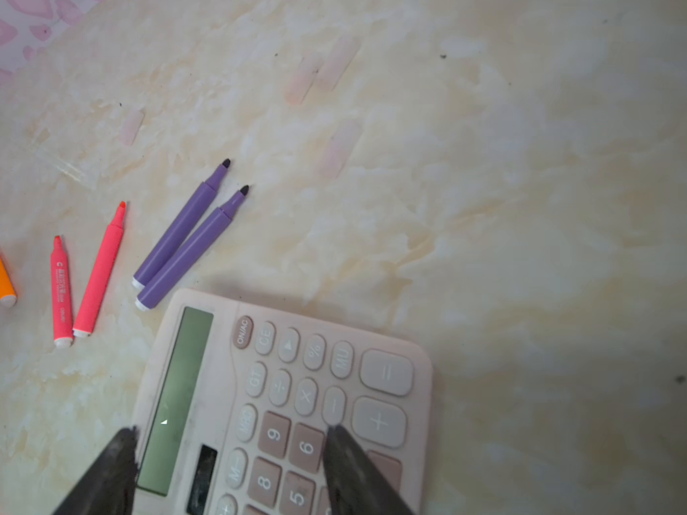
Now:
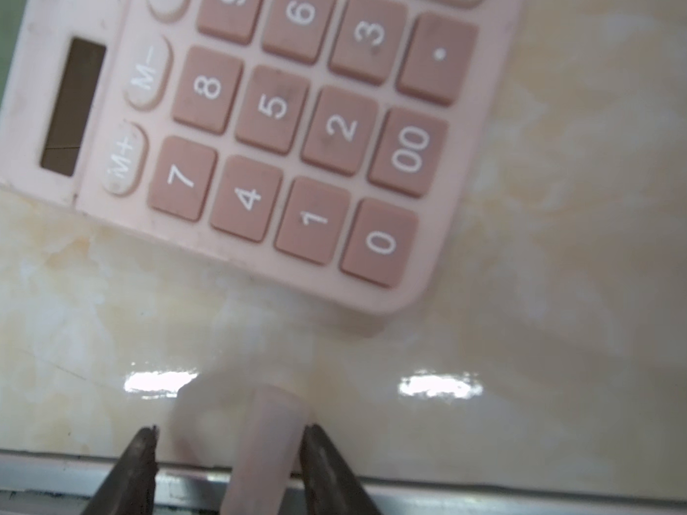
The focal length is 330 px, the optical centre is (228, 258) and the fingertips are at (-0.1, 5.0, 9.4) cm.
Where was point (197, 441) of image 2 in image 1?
out of view
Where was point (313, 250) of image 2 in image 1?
out of view
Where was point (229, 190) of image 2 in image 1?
out of view
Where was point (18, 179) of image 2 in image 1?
out of view
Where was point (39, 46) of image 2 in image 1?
[188, 450]
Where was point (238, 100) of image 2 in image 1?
[280, 491]
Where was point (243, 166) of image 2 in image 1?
out of view
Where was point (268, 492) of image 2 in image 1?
out of view
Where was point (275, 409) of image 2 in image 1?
out of view
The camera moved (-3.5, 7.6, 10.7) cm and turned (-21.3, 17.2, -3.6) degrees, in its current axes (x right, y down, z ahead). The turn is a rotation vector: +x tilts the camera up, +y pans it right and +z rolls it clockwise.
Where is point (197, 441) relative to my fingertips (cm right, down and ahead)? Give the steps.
In image 1: out of view, so can't triangulate
Estimated depth: about 10.5 cm
Right of the camera: about -1.0 cm
Down from the camera: about 5.5 cm
From the fingertips = (right, down, depth) - fingertips = (-1.0, 5.5, 10.5) - (-0.1, 5.0, 9.4) = (-0.9, 0.5, 1.1) cm
Is that point where the fingertips would close? maybe
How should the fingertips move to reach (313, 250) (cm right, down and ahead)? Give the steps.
In image 1: out of view, so can't triangulate
Estimated depth: about 8.0 cm
Right of the camera = (x - centre x) * depth / focal length = (313 - 228) * 8.0 / 330 = 2.1 cm
Down from the camera = (y - centre y) * depth / focal length = (250 - 258) * 8.0 / 330 = -0.2 cm
From the fingertips = (right, down, depth) - fingertips = (2.1, -0.2, 8.0) - (-0.1, 5.0, 9.4) = (2.2, -5.2, -1.4) cm
Is that point where the fingertips would close? no
